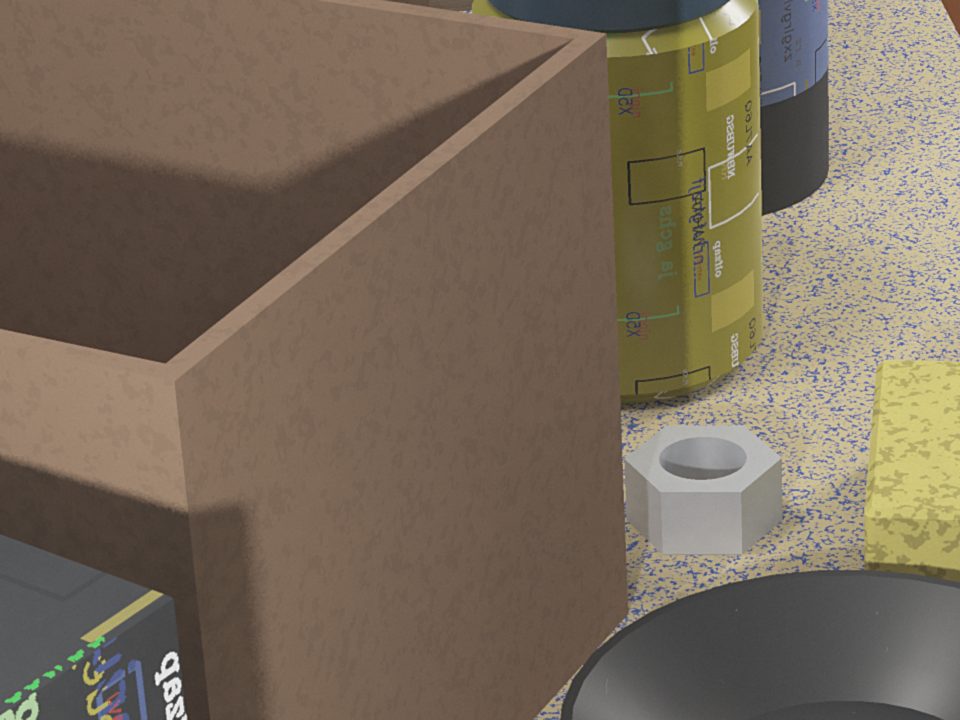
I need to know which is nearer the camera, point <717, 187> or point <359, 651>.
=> Closer: point <359, 651>
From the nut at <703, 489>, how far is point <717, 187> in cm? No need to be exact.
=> ~11 cm
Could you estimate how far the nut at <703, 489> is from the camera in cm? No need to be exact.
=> 95 cm or so.
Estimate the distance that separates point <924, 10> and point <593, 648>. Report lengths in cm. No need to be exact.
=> Straight line: 47 cm.
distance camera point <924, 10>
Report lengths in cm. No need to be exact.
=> Estimated at 131 cm.
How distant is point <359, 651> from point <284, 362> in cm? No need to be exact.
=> 9 cm
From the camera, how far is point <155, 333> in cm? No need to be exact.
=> 96 cm, roughly.
